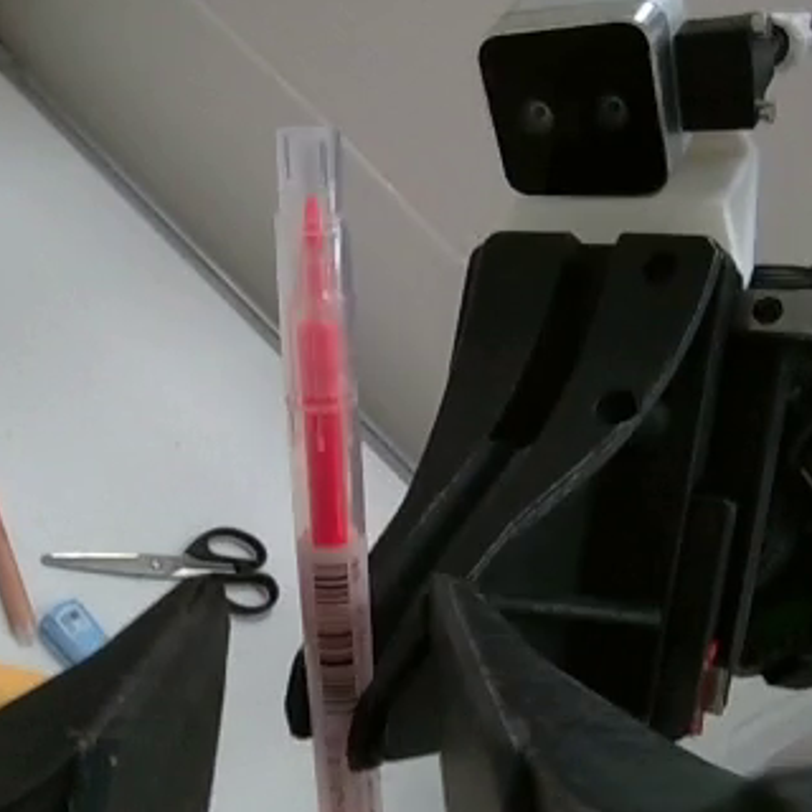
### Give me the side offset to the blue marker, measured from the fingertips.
15 centimeters to the left

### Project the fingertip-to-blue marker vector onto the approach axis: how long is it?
around 19 centimeters

